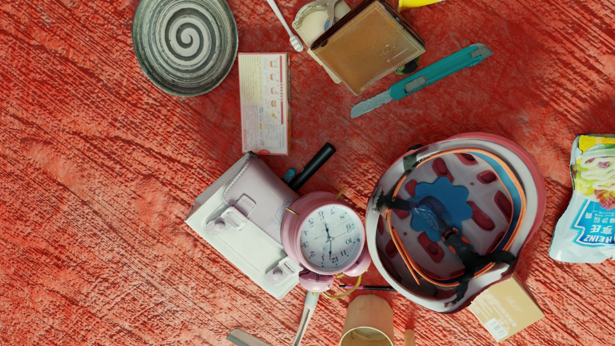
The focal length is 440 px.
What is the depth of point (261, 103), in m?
0.67
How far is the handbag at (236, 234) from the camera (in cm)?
68.0
